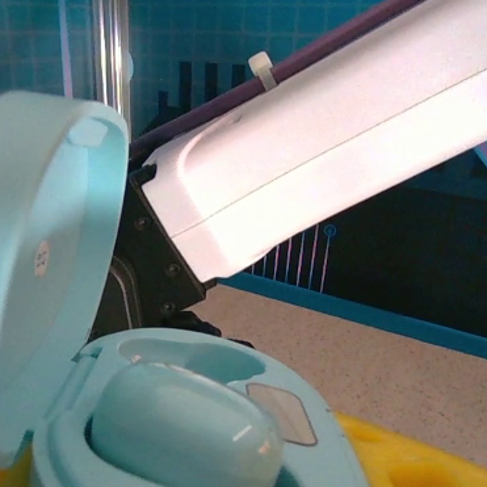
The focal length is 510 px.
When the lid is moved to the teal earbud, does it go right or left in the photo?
right
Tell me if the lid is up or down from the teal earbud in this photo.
up
